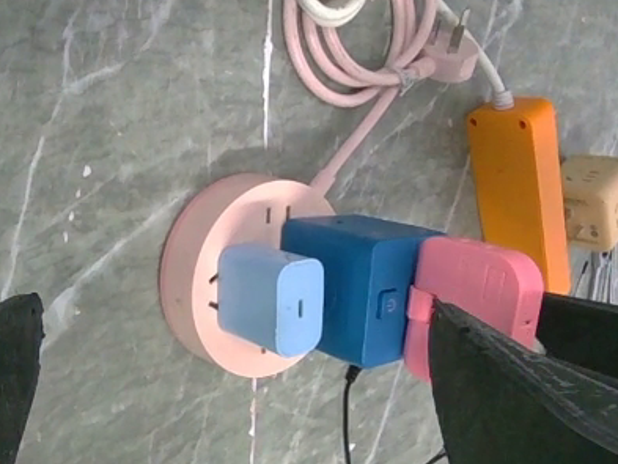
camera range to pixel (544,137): 0.456 meters
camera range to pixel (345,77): 0.377 meters
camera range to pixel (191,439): 0.357 meters
